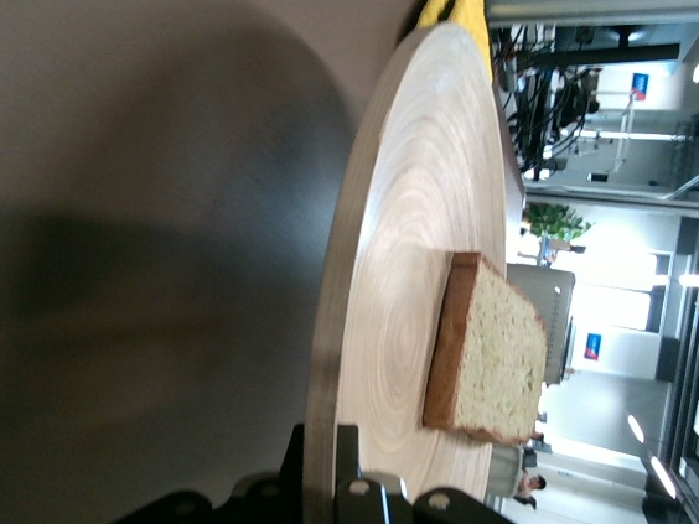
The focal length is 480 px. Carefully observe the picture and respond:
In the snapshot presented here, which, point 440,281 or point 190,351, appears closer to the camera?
point 190,351

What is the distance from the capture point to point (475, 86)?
25.5 centimetres

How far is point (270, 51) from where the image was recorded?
8.64 inches

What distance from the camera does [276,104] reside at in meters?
0.230

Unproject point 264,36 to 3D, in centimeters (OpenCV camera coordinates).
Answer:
(-3.8, -10.0, 21.4)

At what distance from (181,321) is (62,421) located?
0.054m

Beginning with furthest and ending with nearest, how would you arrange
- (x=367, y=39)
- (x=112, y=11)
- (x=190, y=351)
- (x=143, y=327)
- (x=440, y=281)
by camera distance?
(x=367, y=39) → (x=440, y=281) → (x=190, y=351) → (x=143, y=327) → (x=112, y=11)

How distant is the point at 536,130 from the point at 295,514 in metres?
1.362

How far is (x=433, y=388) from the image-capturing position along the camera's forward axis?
269 millimetres

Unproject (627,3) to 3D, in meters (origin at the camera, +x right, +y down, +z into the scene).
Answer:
(0.281, -0.261, 0.481)

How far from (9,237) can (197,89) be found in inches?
3.39

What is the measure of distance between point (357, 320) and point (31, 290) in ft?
0.377

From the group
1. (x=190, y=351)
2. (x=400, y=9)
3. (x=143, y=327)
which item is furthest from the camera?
(x=400, y=9)

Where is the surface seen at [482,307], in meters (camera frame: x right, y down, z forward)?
(0.082, 0.028, 0.292)

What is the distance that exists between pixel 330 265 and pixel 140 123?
8.8 cm

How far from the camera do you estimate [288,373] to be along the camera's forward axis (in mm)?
276

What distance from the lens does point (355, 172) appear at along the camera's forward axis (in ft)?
0.435

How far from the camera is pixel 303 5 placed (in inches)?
9.41

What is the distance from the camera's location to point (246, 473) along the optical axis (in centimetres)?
24.7

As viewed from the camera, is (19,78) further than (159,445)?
No

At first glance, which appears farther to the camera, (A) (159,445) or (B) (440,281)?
(B) (440,281)

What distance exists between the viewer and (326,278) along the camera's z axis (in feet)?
0.399
